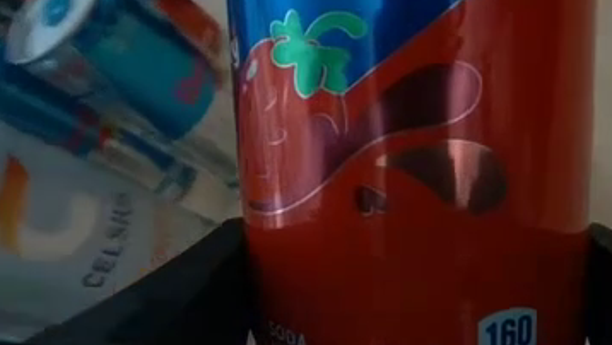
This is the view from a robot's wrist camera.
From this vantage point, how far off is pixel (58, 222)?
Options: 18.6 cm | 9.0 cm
18.6 cm
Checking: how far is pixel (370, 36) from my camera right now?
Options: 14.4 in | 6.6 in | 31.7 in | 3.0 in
3.0 in
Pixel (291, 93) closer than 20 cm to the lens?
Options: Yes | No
Yes
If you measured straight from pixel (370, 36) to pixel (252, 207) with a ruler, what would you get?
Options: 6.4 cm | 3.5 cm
3.5 cm
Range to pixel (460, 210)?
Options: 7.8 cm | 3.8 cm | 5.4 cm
7.8 cm
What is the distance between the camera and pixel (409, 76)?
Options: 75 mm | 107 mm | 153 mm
75 mm
